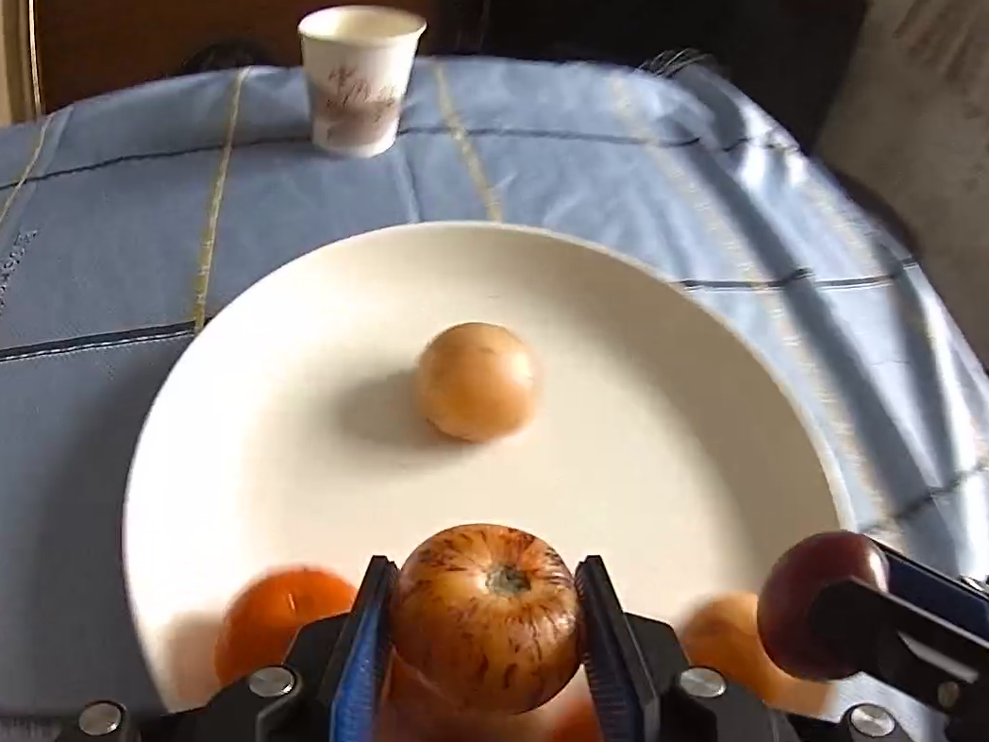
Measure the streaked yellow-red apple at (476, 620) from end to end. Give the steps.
True size ≈ 3.4 cm
Opposite edges: (393, 620), (578, 620)
Size in pixels = 578 − 393 = 185 px
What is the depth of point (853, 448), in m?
0.27
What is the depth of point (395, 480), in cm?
20.6
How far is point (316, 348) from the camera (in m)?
0.21
